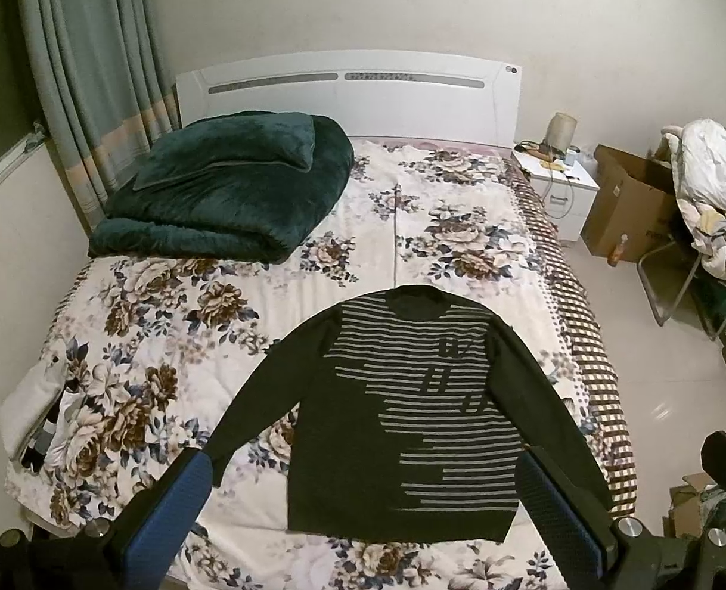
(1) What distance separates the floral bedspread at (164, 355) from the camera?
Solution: 32.6 inches
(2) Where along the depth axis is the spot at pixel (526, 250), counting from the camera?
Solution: 43.7 inches
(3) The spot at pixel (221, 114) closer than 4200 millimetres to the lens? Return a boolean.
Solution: true
